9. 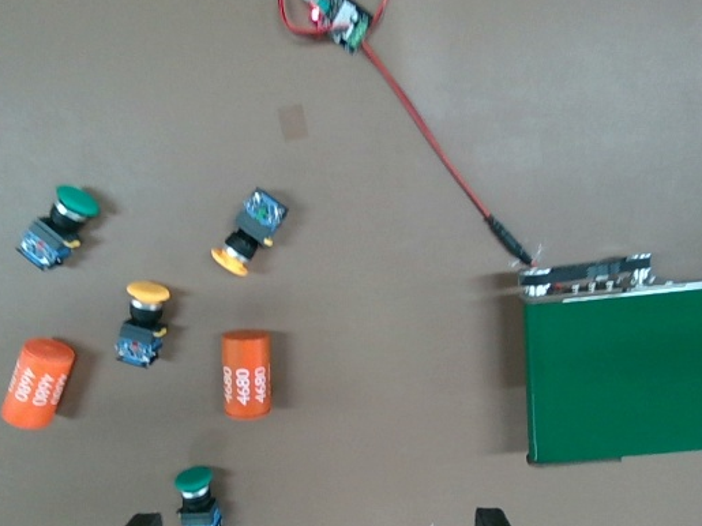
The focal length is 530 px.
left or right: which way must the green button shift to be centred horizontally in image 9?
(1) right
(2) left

(1)

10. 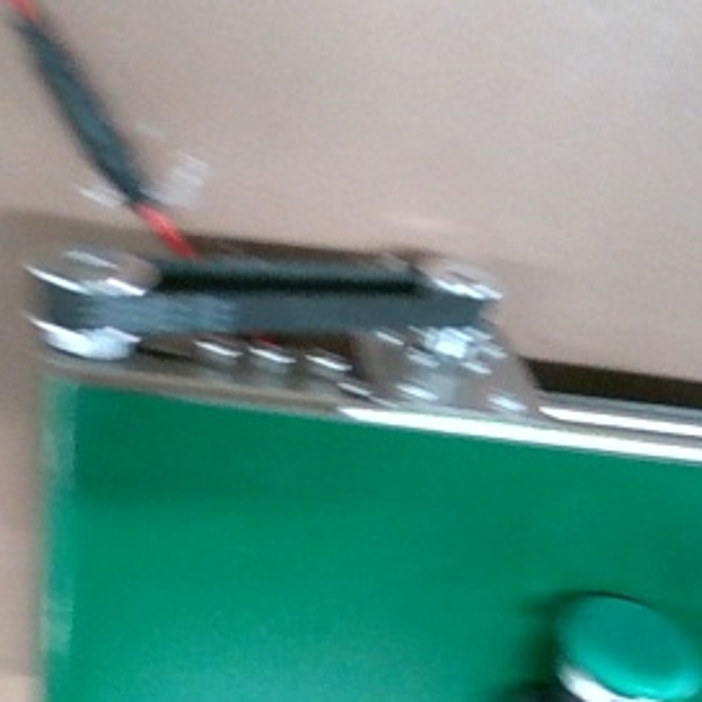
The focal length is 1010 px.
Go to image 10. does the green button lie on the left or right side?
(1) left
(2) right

(2)

